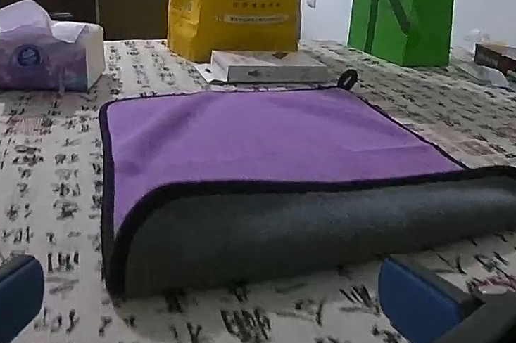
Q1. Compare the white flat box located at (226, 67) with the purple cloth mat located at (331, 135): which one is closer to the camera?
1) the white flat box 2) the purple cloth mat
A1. 2

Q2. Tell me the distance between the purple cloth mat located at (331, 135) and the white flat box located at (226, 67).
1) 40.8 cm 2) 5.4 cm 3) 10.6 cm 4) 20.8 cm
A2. 4

